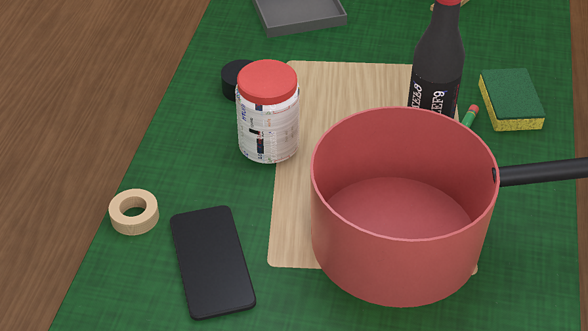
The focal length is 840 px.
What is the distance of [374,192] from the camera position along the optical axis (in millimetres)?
1012

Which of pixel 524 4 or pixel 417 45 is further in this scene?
pixel 524 4

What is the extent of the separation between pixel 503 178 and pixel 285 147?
11.00 inches

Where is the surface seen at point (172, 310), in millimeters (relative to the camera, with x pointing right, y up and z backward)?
(-131, -156, -898)

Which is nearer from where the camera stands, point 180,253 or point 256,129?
point 180,253

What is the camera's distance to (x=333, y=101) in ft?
3.728

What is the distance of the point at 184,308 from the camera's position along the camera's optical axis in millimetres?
899

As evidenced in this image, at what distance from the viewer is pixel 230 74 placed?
44.55 inches

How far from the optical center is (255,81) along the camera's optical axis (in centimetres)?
98.9

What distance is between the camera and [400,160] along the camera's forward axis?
3.314 feet

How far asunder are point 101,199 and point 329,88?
84.7 centimetres

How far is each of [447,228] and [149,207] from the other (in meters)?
0.349

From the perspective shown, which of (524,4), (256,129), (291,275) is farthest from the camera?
(524,4)

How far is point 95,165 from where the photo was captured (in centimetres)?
191.0

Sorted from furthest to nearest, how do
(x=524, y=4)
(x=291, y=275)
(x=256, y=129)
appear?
(x=524, y=4) > (x=256, y=129) > (x=291, y=275)

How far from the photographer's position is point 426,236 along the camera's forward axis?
964mm

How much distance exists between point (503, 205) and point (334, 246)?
0.813 ft

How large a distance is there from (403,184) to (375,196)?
4.0 centimetres

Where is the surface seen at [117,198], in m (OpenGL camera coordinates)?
(-0.208, -0.038, -0.987)

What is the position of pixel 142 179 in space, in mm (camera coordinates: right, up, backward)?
(-187, -17, -1034)

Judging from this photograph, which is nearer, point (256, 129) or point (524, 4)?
point (256, 129)

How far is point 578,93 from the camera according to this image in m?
2.086

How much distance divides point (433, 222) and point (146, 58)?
1372mm
